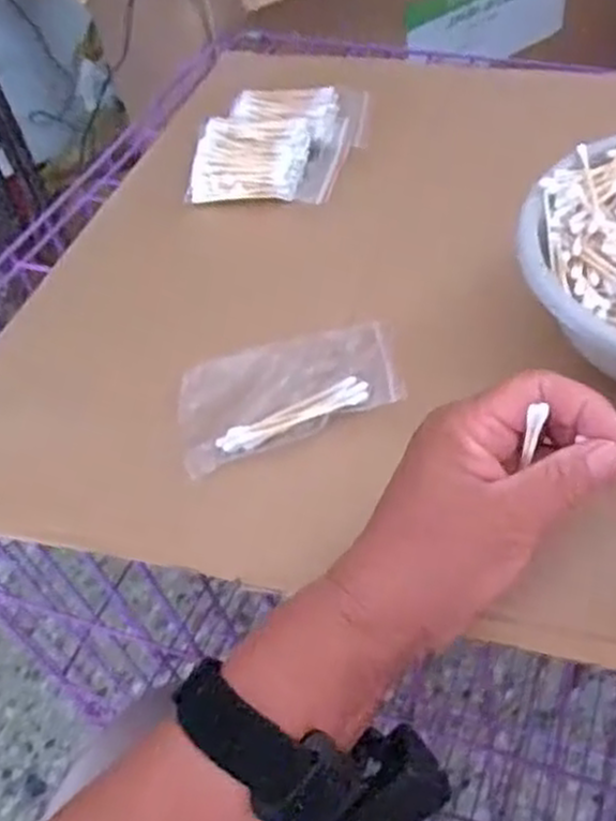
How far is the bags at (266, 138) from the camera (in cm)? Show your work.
Endpoints: (196, 145), (359, 145)
Physical size ≈ 11.5 cm
Size in pixels = 359 - 196 = 163 px
Focal length ≈ 820 px
Distance from the camera = focal length * physical size / size in pixels = 820 * 11.5 / 163 = 57.9 cm
